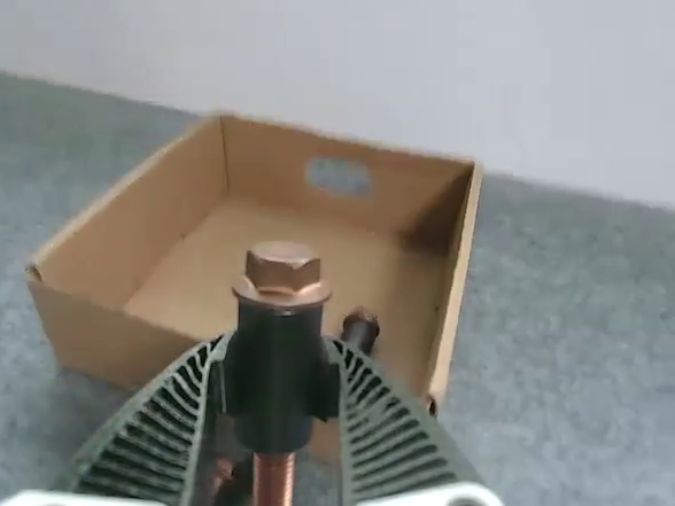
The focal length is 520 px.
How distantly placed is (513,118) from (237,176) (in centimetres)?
23.2

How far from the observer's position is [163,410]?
0.317ft

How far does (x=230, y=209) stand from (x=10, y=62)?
33.7cm

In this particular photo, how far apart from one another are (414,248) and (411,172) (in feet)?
0.195

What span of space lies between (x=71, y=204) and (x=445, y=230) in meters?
0.293

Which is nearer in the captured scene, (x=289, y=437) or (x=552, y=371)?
(x=289, y=437)

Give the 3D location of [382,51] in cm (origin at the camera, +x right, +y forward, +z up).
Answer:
(3.8, 42.9, 16.7)

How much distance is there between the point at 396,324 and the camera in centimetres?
33.1

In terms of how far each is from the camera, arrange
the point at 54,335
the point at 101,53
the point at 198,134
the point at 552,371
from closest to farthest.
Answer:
the point at 54,335 → the point at 552,371 → the point at 198,134 → the point at 101,53

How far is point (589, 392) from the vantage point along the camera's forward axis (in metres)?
0.298

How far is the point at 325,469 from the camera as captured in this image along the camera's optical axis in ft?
0.801

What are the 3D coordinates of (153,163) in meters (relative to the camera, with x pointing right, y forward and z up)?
(-0.109, 0.308, 0.053)

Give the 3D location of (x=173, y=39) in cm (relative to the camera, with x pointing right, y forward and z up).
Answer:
(-15.0, 47.6, 19.6)

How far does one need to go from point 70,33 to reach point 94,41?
0.026 metres

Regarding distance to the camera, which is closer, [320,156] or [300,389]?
[300,389]

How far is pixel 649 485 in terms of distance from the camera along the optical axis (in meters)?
0.253

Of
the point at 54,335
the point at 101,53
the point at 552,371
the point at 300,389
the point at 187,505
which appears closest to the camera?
the point at 187,505

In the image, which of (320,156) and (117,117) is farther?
(117,117)

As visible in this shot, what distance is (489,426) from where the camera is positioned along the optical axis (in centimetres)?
27.3

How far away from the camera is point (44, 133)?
509 millimetres

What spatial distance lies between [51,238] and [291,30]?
0.253 metres

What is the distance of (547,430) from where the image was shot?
0.901 ft

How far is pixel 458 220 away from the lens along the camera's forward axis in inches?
13.57
